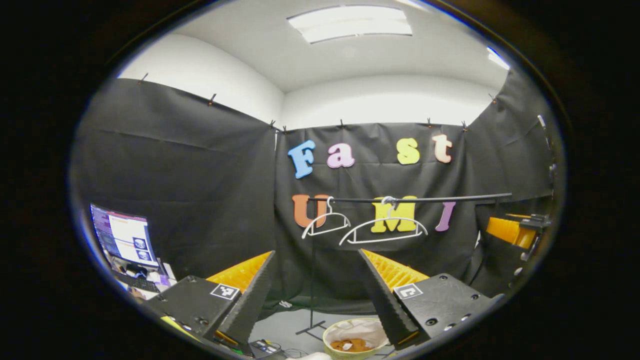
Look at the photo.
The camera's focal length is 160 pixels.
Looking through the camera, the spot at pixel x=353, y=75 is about 1.706 m away.
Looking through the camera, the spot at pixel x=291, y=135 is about 1.362 m away.
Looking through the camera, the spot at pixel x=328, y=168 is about 1.225 m away.
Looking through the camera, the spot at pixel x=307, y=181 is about 1.263 m away.
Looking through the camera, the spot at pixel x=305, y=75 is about 1.703 m away.
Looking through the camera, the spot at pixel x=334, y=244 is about 1.107 m away.
